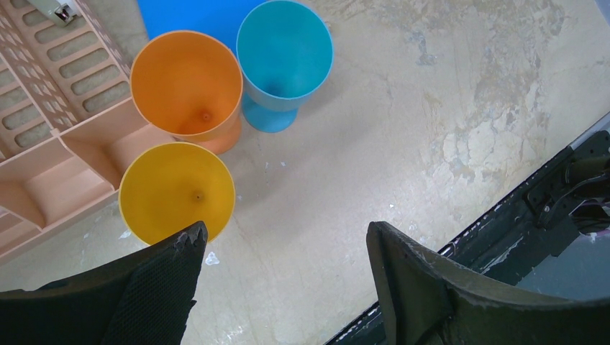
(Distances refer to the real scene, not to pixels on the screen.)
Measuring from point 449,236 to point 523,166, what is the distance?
0.568 ft

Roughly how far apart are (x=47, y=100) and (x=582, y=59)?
2.541 ft

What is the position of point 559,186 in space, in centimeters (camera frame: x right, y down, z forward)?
(39.7, 1.8, 48.6)

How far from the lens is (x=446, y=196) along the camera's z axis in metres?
0.460

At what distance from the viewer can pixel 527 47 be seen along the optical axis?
50.6cm

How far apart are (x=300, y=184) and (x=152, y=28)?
0.270 m

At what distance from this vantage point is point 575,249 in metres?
0.492

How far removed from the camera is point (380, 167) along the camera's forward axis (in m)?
0.442

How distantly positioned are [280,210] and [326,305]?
14.2 centimetres

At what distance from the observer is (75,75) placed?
36.4 cm

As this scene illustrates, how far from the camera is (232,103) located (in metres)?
0.300

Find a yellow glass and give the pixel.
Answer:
[176,190]

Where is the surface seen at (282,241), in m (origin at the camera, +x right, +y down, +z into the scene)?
(-0.036, 0.088, 0.408)

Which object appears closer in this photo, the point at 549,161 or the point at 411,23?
the point at 411,23

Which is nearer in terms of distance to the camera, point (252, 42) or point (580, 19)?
point (252, 42)

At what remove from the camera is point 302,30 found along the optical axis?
0.928 ft

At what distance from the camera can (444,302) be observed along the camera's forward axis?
0.260 ft

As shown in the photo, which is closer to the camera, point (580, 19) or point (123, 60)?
point (123, 60)
